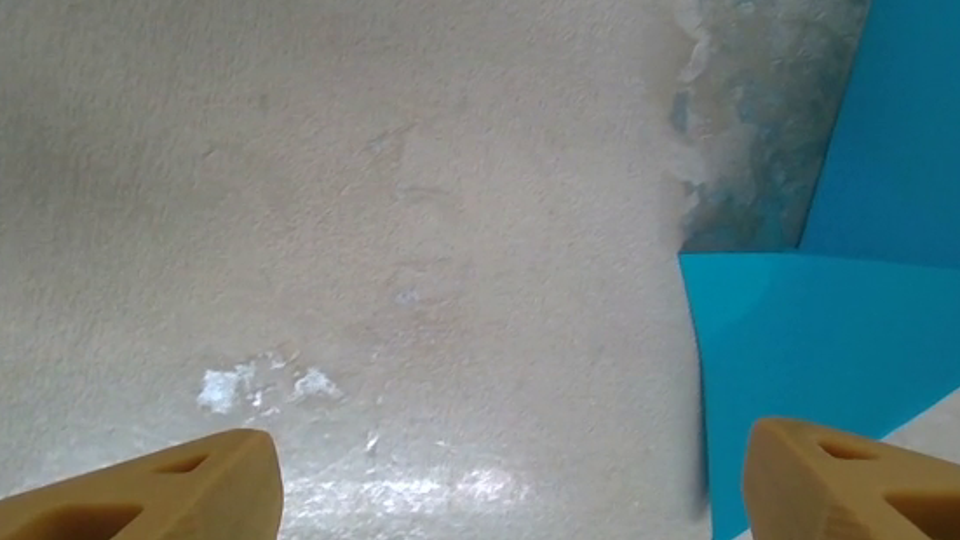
### From the wrist camera view, how far is the paper near (899, 316) from the fingertips?
Estimated at 11.1 centimeters.

